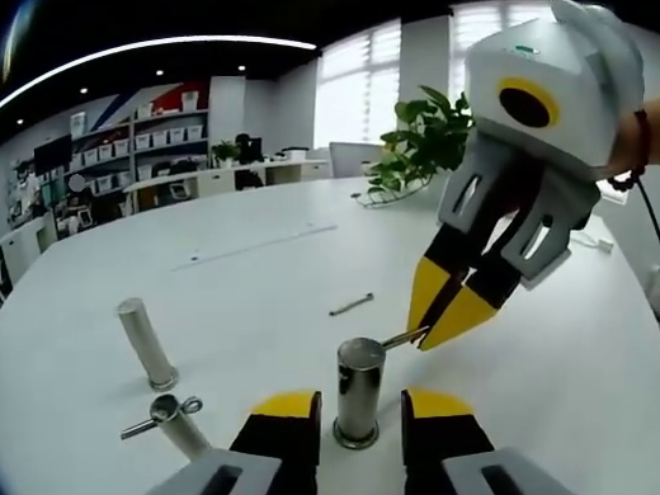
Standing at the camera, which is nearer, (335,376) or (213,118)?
(335,376)

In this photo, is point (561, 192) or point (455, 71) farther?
point (455, 71)

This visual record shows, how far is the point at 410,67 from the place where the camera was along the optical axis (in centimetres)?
245.1

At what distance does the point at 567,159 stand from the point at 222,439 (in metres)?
0.227

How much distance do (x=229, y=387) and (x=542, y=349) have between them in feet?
0.833

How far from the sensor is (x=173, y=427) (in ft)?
0.227

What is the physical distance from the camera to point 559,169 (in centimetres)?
9.2

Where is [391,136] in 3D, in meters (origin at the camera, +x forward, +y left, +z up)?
(0.707, -0.168, 0.319)

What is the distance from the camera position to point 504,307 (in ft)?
0.765

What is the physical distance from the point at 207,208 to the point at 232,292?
1.644 feet

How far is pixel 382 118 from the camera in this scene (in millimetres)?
3088

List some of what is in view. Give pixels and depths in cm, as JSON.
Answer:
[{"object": "leafy green potted plant", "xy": [420, 137], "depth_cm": 63.5}]

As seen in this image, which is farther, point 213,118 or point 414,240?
point 213,118

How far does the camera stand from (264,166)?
3075mm

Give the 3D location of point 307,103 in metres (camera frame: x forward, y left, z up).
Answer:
(4.253, 0.435, 2.540)

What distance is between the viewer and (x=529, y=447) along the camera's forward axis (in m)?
0.090

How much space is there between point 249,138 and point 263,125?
194.6 cm

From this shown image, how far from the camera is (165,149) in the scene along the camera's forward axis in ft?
13.015
